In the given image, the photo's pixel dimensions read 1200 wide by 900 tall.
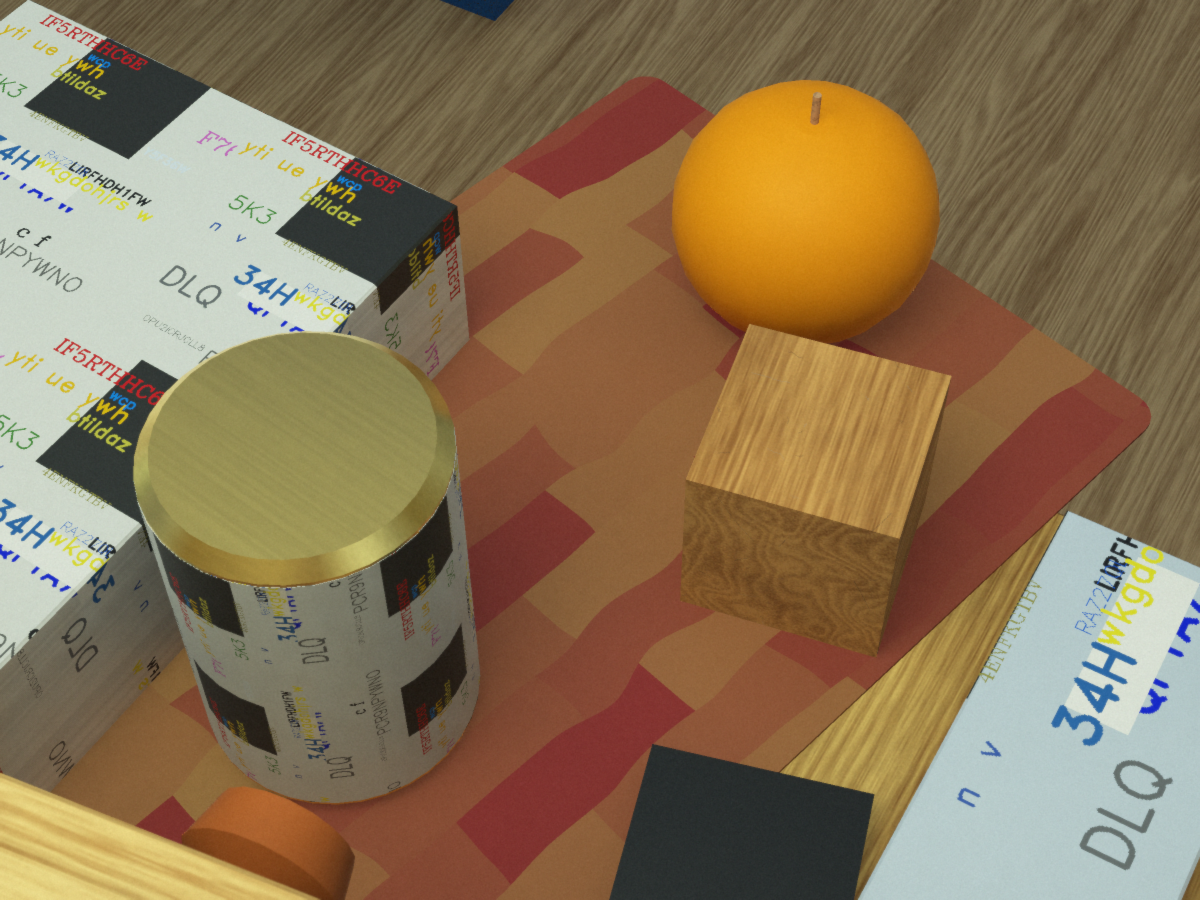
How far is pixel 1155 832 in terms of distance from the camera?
42.3cm

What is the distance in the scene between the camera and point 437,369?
0.600 m

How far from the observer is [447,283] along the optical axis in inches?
22.85

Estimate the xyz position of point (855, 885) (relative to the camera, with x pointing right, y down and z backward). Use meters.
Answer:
(0.064, 0.109, -0.489)

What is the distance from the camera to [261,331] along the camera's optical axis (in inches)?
21.01

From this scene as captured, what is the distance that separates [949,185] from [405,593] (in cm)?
125.6

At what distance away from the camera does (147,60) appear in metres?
0.602

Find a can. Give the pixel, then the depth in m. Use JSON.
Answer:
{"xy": [316, 561], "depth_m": 0.428}

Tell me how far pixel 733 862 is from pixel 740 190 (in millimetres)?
190

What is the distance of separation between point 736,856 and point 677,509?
0.115 metres

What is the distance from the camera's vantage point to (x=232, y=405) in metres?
0.454

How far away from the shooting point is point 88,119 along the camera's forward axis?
586mm

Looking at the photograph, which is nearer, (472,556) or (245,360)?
(245,360)

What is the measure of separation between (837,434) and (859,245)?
6.9cm

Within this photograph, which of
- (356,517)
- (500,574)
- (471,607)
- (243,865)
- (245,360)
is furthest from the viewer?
(500,574)

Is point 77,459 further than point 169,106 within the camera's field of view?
No

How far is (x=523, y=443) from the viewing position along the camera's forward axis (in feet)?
1.922

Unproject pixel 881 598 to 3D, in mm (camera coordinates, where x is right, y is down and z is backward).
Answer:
(74, 39, -517)
